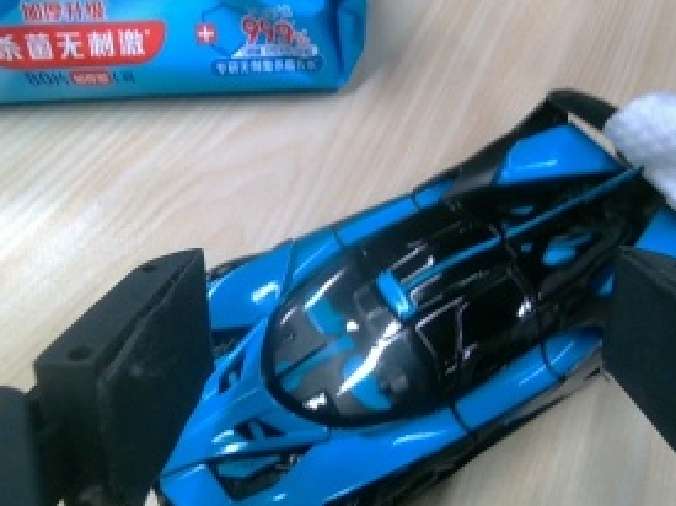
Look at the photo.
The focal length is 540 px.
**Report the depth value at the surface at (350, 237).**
I'd estimate 13.4 cm.

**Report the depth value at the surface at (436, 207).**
I'd estimate 13.3 cm.

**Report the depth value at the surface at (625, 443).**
I'd estimate 13.0 cm.

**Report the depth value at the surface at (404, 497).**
I'd estimate 11.4 cm.

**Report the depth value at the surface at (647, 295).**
I'd estimate 7.7 cm.

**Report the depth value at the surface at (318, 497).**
I'd estimate 10.5 cm.

